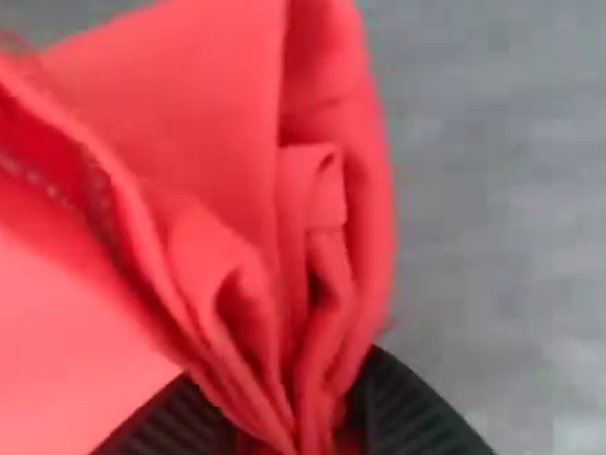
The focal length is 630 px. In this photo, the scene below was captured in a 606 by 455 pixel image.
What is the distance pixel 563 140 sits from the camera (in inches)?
6.14

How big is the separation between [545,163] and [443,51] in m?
0.039

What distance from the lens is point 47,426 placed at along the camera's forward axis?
16.4cm

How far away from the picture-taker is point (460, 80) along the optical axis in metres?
0.152

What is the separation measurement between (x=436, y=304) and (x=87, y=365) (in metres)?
0.092

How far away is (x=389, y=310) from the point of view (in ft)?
0.568

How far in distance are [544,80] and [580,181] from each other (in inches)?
1.11

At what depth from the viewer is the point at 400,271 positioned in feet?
0.554

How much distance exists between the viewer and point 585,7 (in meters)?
0.145

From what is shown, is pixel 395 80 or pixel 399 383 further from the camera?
pixel 395 80

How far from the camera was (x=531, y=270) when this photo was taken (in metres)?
0.168

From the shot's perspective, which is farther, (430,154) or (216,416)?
(430,154)

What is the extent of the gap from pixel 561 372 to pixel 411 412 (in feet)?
0.308

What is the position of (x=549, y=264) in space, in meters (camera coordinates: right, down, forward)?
(0.067, 0.010, 0.168)

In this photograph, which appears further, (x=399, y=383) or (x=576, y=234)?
(x=576, y=234)

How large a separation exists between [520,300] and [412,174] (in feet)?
0.158

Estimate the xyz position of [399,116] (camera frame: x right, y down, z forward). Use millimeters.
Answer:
(24, -27, 155)

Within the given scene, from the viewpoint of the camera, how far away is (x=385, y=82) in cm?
15.3

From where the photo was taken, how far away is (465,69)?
0.151 m

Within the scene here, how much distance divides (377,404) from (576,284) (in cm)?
8.8

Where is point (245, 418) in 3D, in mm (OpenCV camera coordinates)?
(-10, 33, 108)
